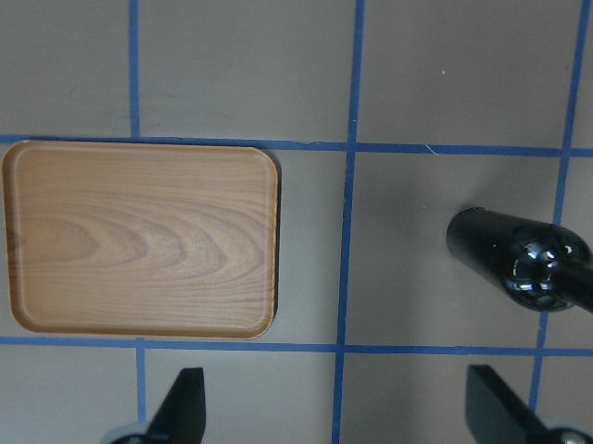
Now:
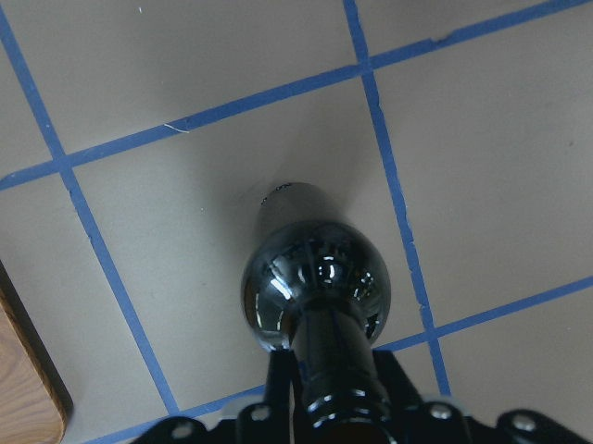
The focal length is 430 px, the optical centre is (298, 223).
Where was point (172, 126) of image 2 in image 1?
[430, 147]
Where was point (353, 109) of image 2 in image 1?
[546, 177]
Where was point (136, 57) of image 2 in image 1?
[426, 98]
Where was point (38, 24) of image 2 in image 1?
[377, 59]
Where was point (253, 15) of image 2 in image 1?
[508, 98]
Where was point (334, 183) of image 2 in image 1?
hidden
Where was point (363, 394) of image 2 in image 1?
moved
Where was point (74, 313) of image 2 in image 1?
[310, 247]
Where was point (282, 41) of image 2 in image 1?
[519, 119]
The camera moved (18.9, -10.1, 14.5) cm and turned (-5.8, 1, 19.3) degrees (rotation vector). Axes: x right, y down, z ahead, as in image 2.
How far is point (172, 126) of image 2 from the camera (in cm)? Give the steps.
Match in image 1: (430, 147)
Lens distortion: small
With the camera's turn undone = (430, 147) rotated by (5.8, -1, -19.3) degrees = (385, 63)
Shift in x = 385 - 172 = 213 px
Pixels from centre = 385 - 298 = 87 px
Depth = (focal length × move right - pixels from centre × move ahead) / shift = (430 × 18.9 - 87 × 14.5) / 213 = (8127 - 1261.5) / 213 = 6865.5 / 213 = 32.2 cm
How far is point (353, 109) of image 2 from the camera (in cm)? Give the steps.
Match in image 1: (546, 177)
Lens distortion: small
With the camera's turn undone = (546, 177) rotated by (5.8, -1, -19.3) degrees = (506, 54)
Shift in x = 506 - 353 = 153 px
Pixels from centre = 506 - 298 = 208 px
Depth = (focal length × move right - pixels from centre × move ahead) / shift = (430 × 18.9 - 208 × 14.5) / 153 = (8127 - 3016) / 153 = 5111 / 153 = 33.4 cm
